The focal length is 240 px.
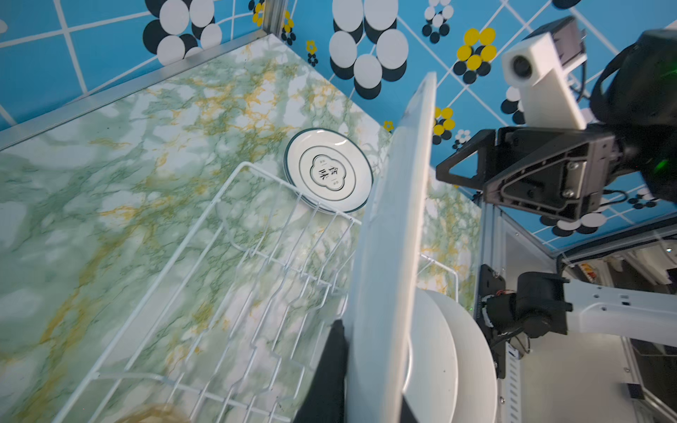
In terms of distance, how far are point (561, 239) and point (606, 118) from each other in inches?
25.27

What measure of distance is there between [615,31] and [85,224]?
2.737 ft

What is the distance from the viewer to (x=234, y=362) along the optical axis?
0.282 metres

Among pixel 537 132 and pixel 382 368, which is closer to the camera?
pixel 382 368

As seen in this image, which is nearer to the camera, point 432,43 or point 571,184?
point 571,184

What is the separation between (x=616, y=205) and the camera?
0.600 m

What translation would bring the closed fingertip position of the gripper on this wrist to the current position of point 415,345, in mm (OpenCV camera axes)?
(64, 91, 147)

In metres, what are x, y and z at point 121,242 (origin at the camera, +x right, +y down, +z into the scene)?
(-0.278, 0.052, 0.284)

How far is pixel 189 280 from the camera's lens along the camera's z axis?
0.298 metres

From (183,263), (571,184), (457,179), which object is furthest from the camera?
(183,263)

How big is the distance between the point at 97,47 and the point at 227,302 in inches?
15.06

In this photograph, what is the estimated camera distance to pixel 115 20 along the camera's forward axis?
0.337 metres

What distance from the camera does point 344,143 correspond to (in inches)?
19.81

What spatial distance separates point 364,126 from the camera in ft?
1.942

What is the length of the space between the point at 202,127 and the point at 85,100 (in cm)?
14.9

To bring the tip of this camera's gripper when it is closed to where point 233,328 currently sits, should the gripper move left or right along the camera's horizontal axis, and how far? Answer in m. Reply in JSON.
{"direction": "left", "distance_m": 0.148}

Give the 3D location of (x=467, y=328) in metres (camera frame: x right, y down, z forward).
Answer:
(0.131, 0.143, 0.273)

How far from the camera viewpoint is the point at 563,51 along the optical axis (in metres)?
0.188

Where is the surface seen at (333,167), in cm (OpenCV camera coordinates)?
(-3.9, -5.2, 46.9)

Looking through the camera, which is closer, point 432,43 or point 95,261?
point 95,261

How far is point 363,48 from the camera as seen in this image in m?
0.579

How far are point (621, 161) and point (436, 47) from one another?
410 mm

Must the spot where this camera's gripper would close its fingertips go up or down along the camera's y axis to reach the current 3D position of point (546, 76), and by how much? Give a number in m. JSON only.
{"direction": "up", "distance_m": 0.143}

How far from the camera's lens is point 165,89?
1.300ft

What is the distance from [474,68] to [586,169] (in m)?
0.420

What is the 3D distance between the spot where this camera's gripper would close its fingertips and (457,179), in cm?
20.7

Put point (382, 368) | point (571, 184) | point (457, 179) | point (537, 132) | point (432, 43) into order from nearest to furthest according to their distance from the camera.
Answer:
1. point (382, 368)
2. point (571, 184)
3. point (537, 132)
4. point (457, 179)
5. point (432, 43)
